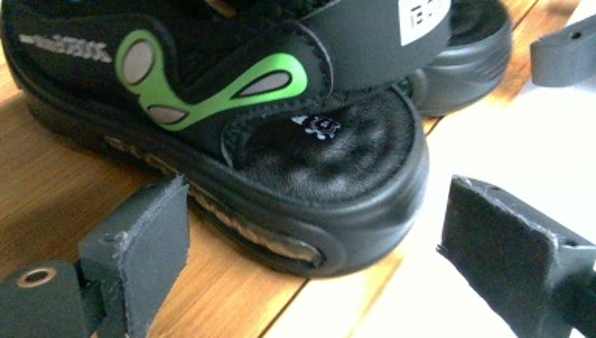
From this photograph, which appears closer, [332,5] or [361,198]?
[332,5]

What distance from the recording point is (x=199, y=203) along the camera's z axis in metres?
0.109

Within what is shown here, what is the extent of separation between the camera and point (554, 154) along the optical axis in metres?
0.153

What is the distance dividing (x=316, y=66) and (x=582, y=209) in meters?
0.132

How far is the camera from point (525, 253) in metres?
0.069

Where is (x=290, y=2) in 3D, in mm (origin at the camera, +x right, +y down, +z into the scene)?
(-2, -36, 73)

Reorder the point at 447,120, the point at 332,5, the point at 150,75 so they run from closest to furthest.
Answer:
the point at 332,5, the point at 150,75, the point at 447,120

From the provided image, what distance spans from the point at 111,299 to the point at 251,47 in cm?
6.1

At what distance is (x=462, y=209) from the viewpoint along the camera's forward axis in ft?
0.279

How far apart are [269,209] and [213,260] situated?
0.114 ft

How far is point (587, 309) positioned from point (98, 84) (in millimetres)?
131

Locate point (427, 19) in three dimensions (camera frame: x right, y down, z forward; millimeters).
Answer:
(29, -34, 77)

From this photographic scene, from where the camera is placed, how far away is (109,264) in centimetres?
5.9

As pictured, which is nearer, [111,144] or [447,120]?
[111,144]

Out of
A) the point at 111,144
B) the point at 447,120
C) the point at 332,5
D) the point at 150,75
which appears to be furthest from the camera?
the point at 447,120

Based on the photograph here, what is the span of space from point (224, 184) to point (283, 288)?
0.040 meters

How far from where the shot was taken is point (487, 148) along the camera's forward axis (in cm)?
15.2

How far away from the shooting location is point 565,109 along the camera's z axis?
0.551ft

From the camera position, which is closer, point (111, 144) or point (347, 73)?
point (347, 73)

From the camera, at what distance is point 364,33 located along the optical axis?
0.075 metres

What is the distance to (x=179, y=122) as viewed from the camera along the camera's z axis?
9.5cm

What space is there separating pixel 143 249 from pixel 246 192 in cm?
3.4

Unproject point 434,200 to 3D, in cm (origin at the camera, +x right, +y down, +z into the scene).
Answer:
(5.3, 1.2, 13.2)
